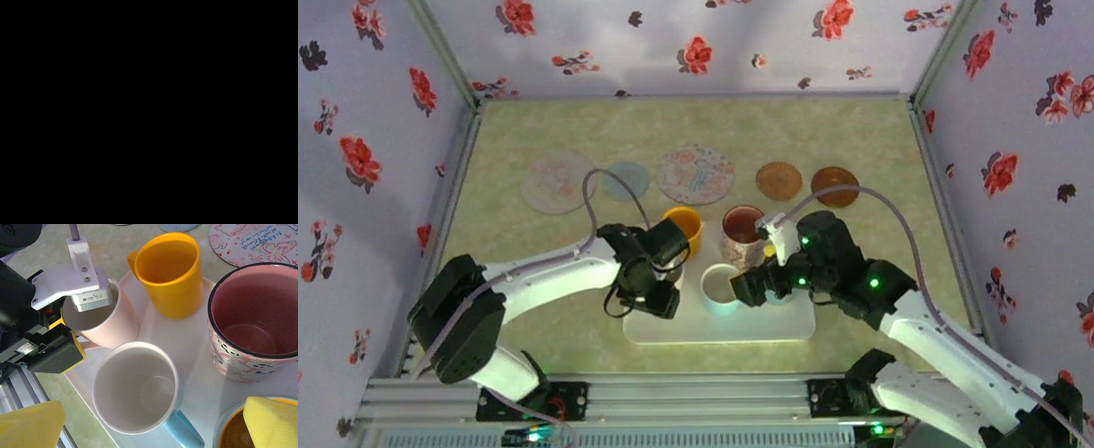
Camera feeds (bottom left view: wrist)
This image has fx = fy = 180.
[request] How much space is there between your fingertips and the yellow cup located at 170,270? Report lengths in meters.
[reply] ~0.241 meters
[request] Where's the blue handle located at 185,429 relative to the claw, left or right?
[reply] right
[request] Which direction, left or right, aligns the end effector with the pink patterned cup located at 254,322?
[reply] right
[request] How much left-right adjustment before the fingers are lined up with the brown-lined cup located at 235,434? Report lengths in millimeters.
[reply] right: 95 millimeters
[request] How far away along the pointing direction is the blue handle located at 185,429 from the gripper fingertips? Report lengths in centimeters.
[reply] ~3.3 centimeters
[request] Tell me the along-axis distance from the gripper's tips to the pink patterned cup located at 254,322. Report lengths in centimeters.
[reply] ~15.3 centimeters
